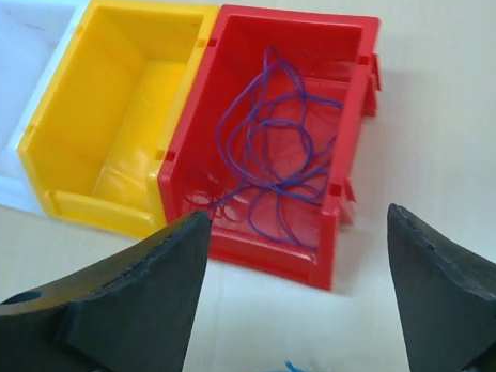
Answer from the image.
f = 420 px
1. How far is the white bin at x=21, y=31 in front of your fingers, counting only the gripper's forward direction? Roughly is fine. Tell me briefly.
272 mm from the fingertips.
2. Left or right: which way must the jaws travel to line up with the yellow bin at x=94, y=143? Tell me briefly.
Left, no doubt.
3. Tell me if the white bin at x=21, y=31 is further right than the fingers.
no
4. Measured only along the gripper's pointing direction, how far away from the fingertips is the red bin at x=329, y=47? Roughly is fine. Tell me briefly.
Still 181 mm.
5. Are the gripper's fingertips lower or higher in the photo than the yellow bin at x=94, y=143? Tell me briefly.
The gripper's fingertips are lower in the photo.
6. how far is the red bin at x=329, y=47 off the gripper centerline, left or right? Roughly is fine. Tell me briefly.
Around 19 mm to the right.
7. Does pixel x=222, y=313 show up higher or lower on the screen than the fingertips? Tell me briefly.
Pixel x=222, y=313 is lower in the image.
